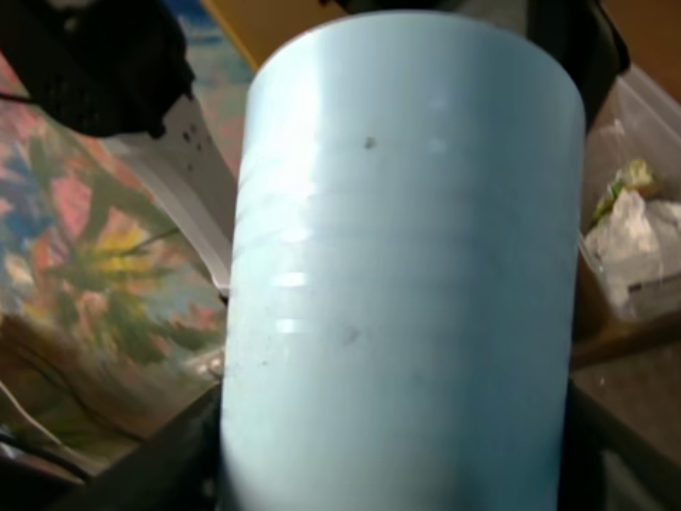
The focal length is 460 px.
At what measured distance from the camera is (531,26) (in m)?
0.12

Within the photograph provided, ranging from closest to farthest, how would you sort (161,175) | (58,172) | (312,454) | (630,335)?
(312,454), (161,175), (630,335), (58,172)

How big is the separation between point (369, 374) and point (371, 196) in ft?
0.09

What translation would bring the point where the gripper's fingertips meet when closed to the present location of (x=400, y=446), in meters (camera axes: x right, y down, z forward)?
(0.001, -0.007, -0.028)

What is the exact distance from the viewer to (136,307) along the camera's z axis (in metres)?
1.39

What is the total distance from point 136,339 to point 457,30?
1.57m

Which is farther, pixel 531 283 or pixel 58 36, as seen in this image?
pixel 58 36

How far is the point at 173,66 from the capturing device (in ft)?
1.08

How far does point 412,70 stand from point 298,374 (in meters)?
0.05

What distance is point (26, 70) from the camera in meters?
0.29

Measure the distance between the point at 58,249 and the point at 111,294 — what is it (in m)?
0.18

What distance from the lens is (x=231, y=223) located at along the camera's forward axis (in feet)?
1.32

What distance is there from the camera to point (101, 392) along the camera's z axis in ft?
5.34

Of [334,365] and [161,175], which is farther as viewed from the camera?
[161,175]

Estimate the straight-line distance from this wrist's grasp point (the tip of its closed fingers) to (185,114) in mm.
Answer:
315

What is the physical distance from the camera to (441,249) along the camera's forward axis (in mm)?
70

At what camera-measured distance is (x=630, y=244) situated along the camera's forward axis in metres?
0.40

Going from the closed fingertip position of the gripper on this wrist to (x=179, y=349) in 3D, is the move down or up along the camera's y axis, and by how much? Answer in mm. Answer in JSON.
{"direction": "down", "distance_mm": 267}

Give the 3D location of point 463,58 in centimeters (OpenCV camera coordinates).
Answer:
(2.0, -3.2, 7.2)

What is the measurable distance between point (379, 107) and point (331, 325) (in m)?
0.04

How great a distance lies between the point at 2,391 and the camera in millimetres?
1386

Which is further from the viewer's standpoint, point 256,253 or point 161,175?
point 161,175

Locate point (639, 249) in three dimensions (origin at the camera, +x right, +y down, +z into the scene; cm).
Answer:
(26.5, -0.6, 38.6)

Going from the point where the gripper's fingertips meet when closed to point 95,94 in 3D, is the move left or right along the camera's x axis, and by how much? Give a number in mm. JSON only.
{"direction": "left", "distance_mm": 155}

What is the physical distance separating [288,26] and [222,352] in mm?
1043

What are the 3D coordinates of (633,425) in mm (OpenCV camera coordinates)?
(232, 135, 345)

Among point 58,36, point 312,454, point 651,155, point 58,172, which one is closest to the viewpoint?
point 312,454
